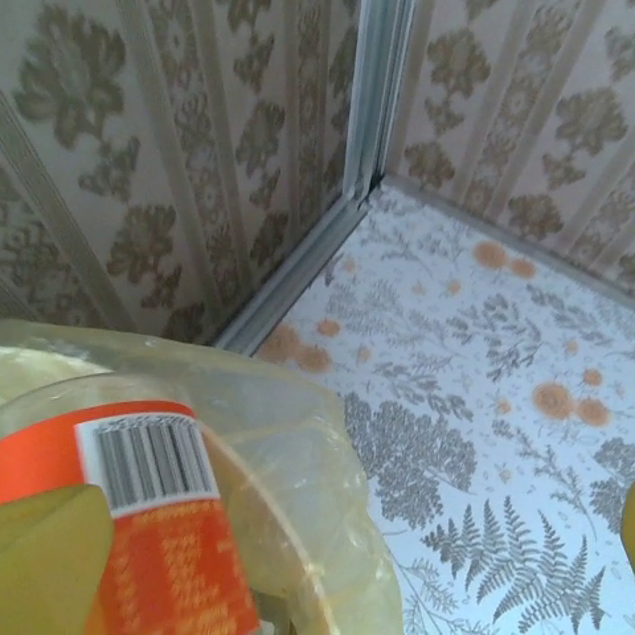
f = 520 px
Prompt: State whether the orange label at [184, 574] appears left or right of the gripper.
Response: left

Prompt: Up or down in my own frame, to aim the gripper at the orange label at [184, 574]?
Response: down

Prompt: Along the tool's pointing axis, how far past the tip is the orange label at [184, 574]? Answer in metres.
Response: 0.008

